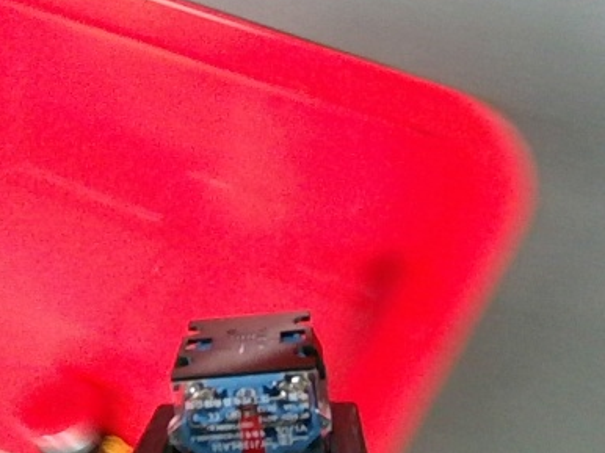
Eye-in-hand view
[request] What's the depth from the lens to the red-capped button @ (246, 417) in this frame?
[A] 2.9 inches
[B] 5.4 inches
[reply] [B]
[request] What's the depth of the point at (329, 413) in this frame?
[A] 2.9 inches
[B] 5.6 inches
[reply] [B]
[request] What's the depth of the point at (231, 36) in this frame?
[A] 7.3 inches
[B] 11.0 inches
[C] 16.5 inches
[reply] [A]
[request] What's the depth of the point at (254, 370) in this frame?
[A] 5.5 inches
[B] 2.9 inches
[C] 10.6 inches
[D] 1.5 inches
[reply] [A]
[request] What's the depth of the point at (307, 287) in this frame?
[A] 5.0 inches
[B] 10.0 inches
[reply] [B]
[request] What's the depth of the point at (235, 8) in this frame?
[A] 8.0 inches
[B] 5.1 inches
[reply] [A]
